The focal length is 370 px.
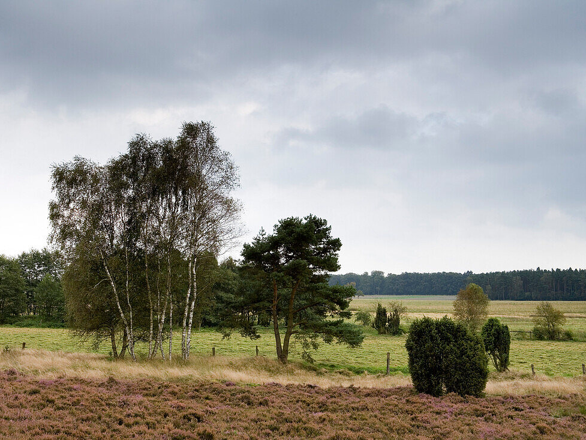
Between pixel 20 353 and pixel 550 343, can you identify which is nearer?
pixel 20 353

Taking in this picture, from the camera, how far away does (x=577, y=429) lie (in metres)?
10.0

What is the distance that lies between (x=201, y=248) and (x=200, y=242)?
0.38m

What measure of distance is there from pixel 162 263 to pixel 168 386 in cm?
1011

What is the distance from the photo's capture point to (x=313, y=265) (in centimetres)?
2429

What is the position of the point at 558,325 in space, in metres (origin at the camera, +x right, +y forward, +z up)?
(36.17, 49.61, -14.31)

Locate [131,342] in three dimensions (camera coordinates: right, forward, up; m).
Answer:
(-9.65, 22.34, -7.34)

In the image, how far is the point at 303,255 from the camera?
24.1m

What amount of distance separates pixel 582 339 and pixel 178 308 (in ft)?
172

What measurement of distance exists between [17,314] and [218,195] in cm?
6684

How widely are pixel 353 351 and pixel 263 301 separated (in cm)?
1800

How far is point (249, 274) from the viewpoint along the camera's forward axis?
24.7 m

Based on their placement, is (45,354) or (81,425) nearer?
(81,425)

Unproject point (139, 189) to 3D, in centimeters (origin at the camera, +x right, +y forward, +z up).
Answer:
(-944, 2296, 183)

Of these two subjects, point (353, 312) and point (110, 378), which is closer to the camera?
point (110, 378)

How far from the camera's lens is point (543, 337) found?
49924mm

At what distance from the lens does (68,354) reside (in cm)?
2446

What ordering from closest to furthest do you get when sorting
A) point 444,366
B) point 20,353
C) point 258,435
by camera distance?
point 258,435
point 444,366
point 20,353

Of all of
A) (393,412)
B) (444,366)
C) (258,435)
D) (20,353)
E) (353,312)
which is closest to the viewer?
(258,435)

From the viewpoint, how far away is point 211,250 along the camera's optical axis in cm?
2289

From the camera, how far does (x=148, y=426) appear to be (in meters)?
9.77

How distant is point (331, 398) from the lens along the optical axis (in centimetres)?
1350

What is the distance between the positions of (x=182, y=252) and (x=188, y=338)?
5.22 meters
